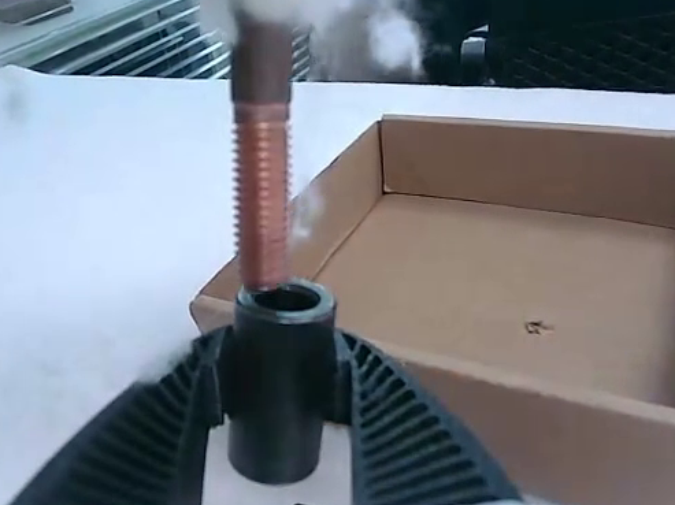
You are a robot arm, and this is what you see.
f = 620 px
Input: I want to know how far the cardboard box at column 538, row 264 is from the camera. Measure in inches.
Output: Roughly 9.9 inches
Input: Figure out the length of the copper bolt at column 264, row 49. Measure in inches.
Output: Roughly 1.7 inches
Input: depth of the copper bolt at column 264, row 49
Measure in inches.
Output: Roughly 3.6 inches
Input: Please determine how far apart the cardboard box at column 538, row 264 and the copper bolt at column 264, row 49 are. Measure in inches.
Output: Roughly 7.5 inches
